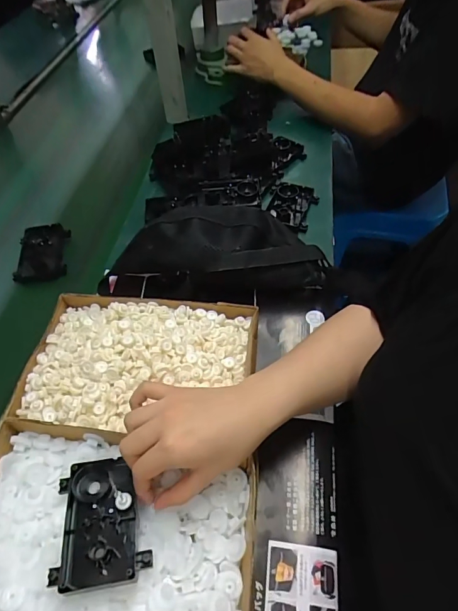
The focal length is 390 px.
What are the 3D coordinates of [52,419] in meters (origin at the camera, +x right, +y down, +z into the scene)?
(-0.188, 0.121, 0.409)

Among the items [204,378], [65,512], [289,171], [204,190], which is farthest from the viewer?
[289,171]

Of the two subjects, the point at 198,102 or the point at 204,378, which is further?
the point at 198,102

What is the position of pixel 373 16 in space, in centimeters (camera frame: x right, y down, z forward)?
(37.3, -75.0, 101.3)

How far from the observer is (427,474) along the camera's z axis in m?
0.392

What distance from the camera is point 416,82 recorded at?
66.6 centimetres

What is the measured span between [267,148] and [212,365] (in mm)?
448

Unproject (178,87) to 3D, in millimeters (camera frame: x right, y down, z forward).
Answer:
(-96, -417, 737)

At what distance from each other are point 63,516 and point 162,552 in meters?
0.099

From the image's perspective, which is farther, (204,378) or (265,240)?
(265,240)

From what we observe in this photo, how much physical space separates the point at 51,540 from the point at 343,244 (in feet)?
2.956

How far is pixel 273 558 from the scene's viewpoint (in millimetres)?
367

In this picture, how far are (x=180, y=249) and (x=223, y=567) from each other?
34.3 centimetres

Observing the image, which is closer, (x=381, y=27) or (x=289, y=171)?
(x=289, y=171)

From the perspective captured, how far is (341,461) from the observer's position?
1.365ft

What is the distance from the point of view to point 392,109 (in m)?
0.702

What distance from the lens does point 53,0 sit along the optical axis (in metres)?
0.986

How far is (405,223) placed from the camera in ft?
3.233

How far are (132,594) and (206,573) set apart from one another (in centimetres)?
6.3

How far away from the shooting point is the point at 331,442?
427 millimetres

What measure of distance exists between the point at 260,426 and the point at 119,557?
0.162 m

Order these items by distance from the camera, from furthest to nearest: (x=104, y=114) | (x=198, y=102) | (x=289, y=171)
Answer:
(x=104, y=114)
(x=198, y=102)
(x=289, y=171)

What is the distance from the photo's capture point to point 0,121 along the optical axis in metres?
0.800
